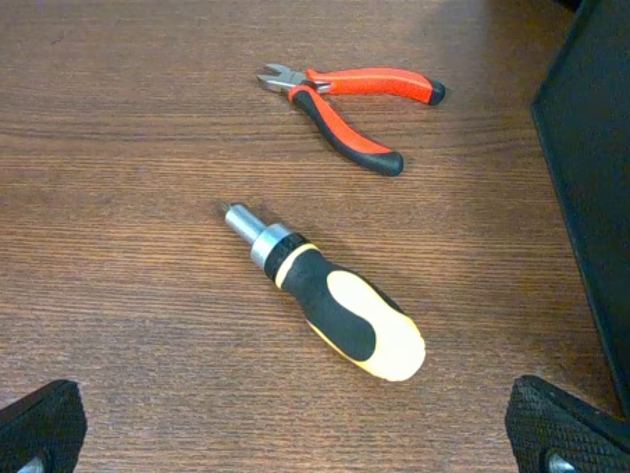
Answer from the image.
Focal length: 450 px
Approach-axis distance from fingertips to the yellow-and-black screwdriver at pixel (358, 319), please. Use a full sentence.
Along where the gripper points, the separation between its tips and the yellow-and-black screwdriver at pixel (358, 319) is 7.2 centimetres.
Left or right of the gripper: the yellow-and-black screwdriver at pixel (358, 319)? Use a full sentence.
With the gripper as reference, the yellow-and-black screwdriver at pixel (358, 319) sits to the right.
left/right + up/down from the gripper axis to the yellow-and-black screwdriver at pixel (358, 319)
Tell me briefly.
Go 2.3 centimetres to the right and 3.0 centimetres down.
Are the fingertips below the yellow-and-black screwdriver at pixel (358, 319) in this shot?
Yes.
